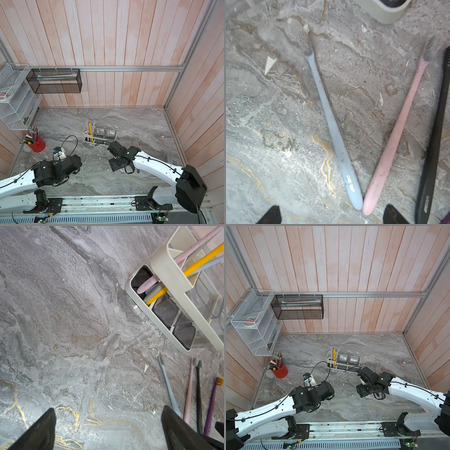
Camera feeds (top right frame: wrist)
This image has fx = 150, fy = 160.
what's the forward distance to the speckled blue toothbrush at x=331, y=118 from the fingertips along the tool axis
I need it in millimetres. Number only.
89
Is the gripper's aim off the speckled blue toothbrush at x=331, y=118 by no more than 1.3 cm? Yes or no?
no
